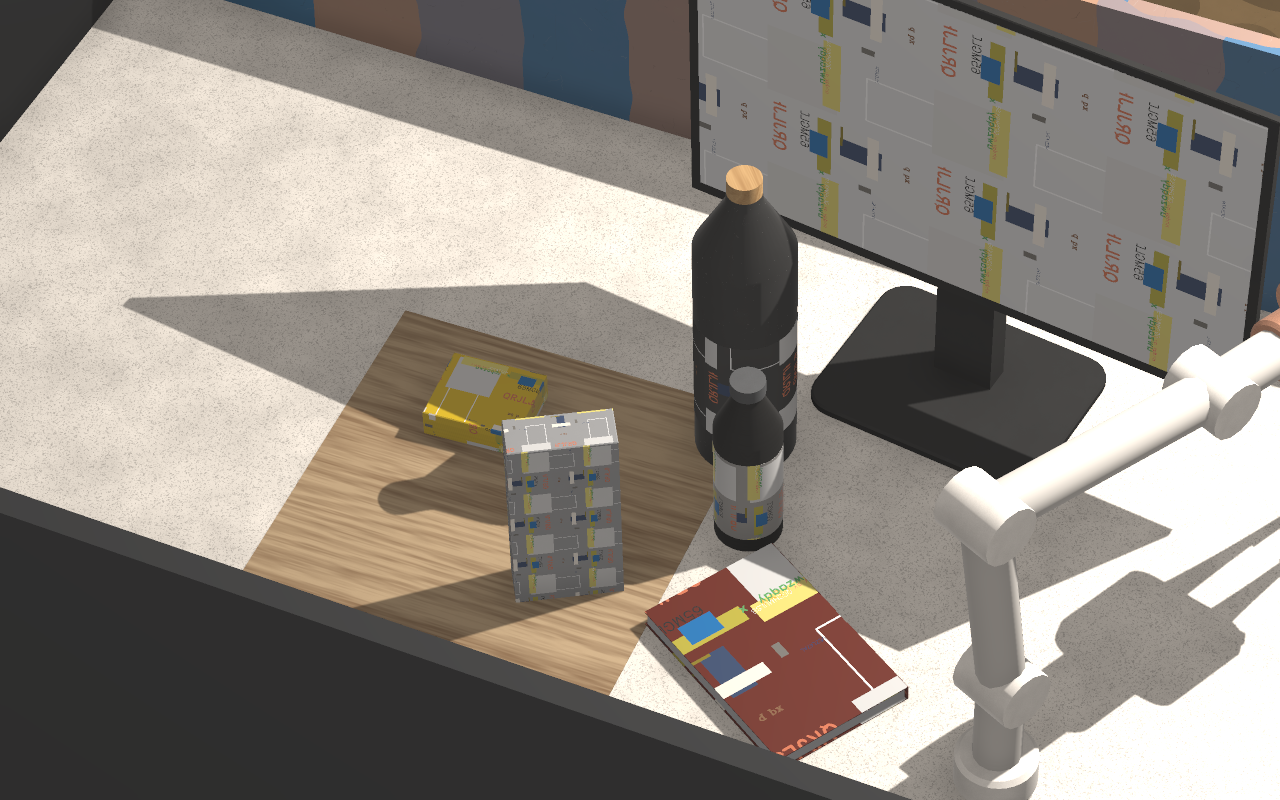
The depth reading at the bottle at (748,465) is 3.50 m.
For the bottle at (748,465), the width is 0.06 m.
